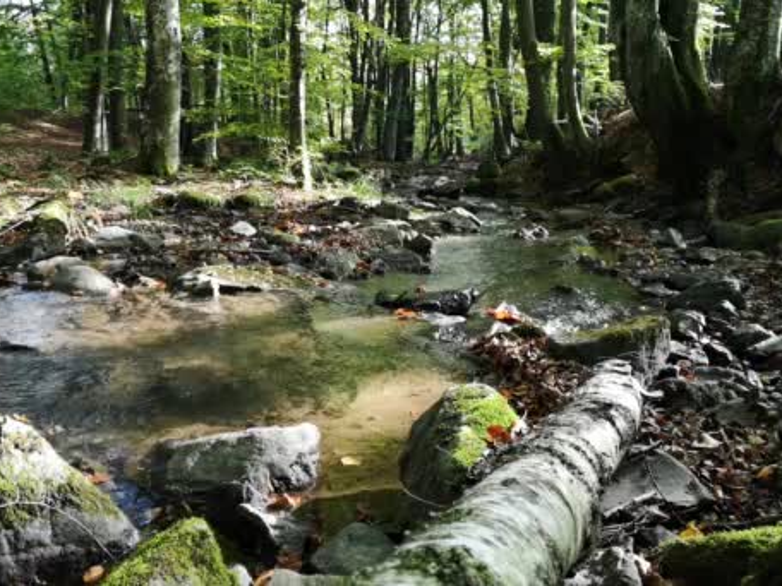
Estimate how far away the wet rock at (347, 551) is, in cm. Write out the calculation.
Edges: (314, 568), (385, 532)
Real span ≈ 36.2 cm
Apparent span = √((385 - 314)² + (568 - 532)²) = 80 px
Focal length ≈ 710 px
Distance from the camera = focal length × real span / apparent span = 710 × 36.2 / 80 = 321.3 cm
